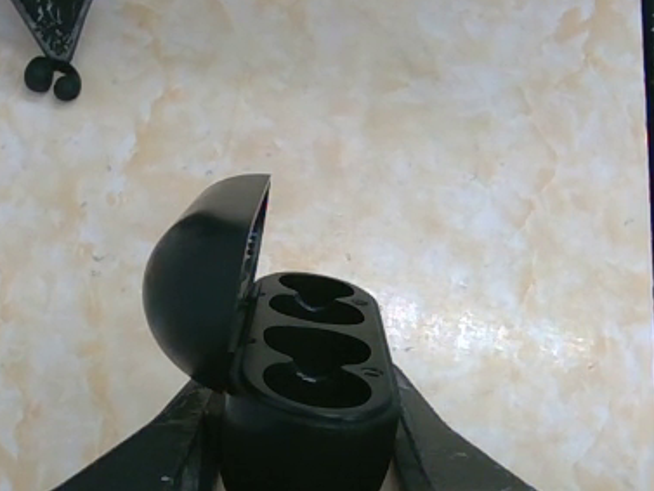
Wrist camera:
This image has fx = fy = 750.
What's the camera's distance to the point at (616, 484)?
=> The camera is separated from the point at (616, 484) by 0.33 m.
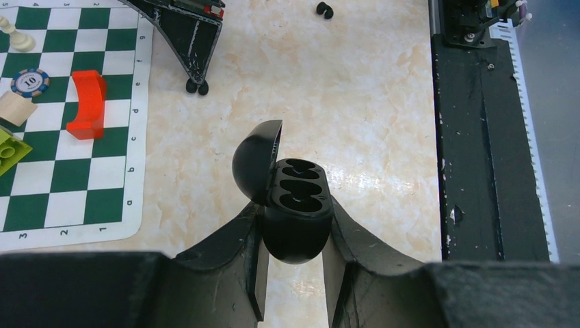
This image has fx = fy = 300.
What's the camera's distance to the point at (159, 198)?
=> The camera is separated from the point at (159, 198) by 0.32 m.
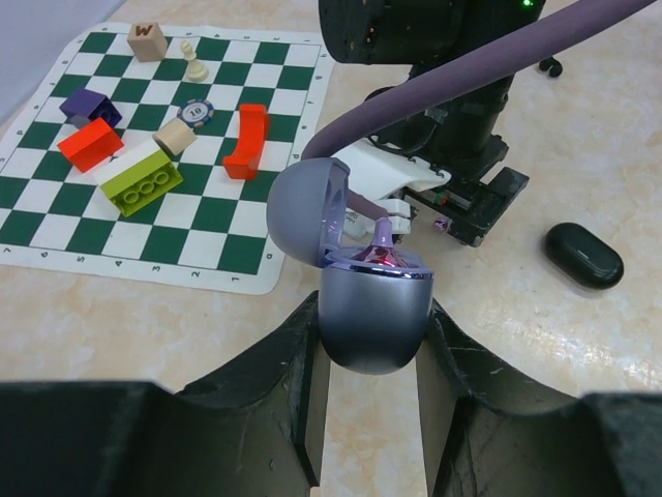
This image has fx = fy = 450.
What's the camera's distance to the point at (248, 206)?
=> The camera is separated from the point at (248, 206) by 0.43 m.
